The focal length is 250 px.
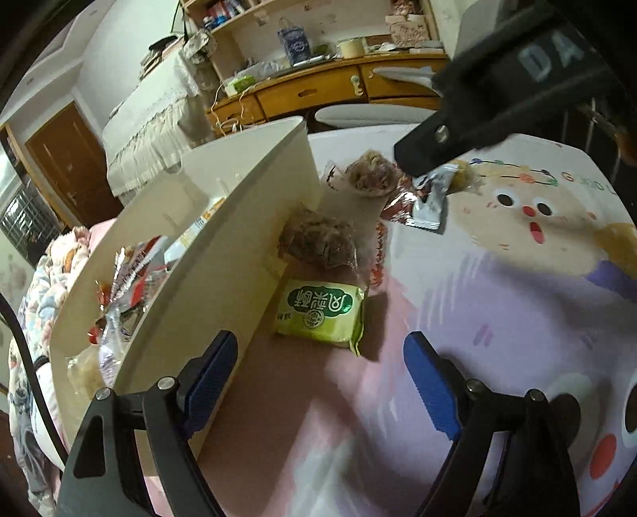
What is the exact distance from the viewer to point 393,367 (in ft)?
0.42

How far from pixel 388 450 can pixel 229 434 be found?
0.10 metres

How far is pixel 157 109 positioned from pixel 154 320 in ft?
5.47

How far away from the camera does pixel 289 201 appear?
0.610 ft

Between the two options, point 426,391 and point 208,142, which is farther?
point 208,142

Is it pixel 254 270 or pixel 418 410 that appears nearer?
pixel 418 410

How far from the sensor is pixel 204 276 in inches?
4.82

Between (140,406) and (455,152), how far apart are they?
0.479 ft

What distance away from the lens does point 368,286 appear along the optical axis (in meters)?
0.17

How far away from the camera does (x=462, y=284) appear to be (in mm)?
143

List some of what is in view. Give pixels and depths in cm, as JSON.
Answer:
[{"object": "green packet", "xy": [321, 312], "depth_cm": 14.6}]

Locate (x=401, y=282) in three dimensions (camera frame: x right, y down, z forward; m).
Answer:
(0.057, 0.009, 0.160)

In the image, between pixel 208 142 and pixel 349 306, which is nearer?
pixel 349 306

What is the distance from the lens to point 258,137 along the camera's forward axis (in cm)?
22.3

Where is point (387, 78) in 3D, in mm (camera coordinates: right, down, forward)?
(260, -714, 685)

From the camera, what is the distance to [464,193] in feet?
0.63

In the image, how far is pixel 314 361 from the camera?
14.6 cm

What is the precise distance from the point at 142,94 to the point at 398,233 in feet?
6.30
